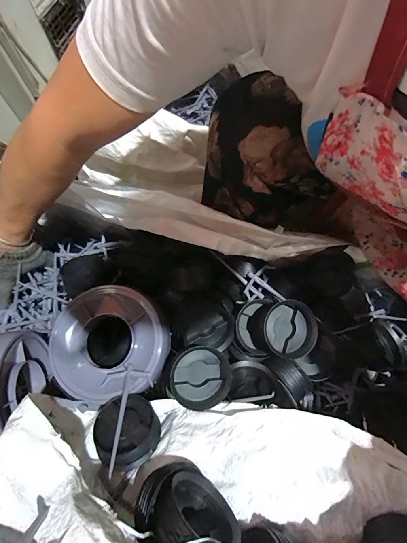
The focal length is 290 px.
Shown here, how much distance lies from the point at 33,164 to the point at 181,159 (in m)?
0.251

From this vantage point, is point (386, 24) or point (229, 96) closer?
point (386, 24)

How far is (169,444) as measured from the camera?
32.5 centimetres

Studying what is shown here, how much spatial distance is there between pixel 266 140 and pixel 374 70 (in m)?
0.140

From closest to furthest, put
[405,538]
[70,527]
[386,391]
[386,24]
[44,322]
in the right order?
1. [386,24]
2. [70,527]
3. [405,538]
4. [386,391]
5. [44,322]

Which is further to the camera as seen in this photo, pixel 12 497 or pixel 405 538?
pixel 405 538

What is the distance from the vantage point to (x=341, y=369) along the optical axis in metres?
0.429

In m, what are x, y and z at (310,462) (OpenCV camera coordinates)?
(0.118, 0.209, 0.312)

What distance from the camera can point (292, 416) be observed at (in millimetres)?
315

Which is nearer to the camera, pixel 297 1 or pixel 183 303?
pixel 297 1

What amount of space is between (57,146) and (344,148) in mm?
274

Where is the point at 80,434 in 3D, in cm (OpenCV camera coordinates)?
(-15.1, 20.0, 34.9)

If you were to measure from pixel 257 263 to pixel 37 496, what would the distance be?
1.218 feet

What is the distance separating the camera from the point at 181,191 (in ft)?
1.744

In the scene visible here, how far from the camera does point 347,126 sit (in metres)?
0.232

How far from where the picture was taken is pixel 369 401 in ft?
1.287

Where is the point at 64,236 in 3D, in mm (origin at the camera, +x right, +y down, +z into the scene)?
(-267, -67, 546)

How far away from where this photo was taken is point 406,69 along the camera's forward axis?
166 millimetres

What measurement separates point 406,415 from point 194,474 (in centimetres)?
27.7

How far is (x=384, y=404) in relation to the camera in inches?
15.07

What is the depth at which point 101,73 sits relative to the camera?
224mm

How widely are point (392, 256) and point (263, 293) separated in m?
0.193

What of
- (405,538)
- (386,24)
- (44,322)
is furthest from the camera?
(44,322)
